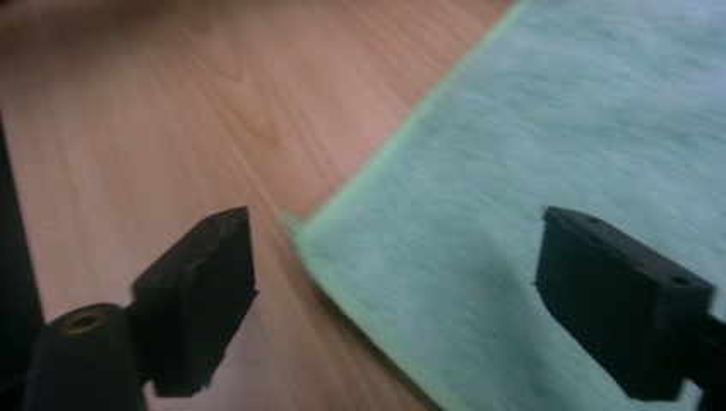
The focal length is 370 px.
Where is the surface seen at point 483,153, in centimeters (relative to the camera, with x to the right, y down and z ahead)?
(4.5, -1.9, 13.9)

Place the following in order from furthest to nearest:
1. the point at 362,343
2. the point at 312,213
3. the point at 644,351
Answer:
1. the point at 312,213
2. the point at 362,343
3. the point at 644,351

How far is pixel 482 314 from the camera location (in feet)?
0.378

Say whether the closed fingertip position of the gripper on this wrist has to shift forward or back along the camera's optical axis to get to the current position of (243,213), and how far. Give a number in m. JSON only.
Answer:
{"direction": "back", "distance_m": 0.023}

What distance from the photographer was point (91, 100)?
0.556 ft

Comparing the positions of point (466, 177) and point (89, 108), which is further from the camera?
point (89, 108)

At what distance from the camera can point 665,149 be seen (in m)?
0.133

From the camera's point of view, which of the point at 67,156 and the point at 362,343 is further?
the point at 67,156

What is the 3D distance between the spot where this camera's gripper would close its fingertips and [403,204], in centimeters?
2.3

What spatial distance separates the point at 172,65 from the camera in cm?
17.4

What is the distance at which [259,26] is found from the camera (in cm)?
18.0

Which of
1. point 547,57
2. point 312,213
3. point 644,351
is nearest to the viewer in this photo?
point 644,351

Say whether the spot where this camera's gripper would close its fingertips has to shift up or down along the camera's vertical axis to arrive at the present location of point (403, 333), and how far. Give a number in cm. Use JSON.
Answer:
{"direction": "down", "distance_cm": 3.3}

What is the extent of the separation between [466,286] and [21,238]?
0.543 feet

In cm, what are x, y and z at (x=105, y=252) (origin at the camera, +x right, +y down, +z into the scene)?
(-9.4, 1.7, 13.6)

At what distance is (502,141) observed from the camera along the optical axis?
141 mm

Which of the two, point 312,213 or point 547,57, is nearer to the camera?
point 312,213

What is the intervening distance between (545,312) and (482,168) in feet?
0.174

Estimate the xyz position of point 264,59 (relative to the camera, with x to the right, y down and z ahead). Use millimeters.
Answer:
(-45, -67, 171)

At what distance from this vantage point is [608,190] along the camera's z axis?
0.128 m

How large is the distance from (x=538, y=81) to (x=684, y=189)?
0.064 m

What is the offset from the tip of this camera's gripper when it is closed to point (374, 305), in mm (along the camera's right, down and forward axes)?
(-5, 26, 7)

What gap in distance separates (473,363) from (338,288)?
4.7 cm

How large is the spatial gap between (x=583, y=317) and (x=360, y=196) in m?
0.080

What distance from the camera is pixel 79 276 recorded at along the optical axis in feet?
0.435

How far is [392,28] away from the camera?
0.172 meters

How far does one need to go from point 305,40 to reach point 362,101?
1.84 inches
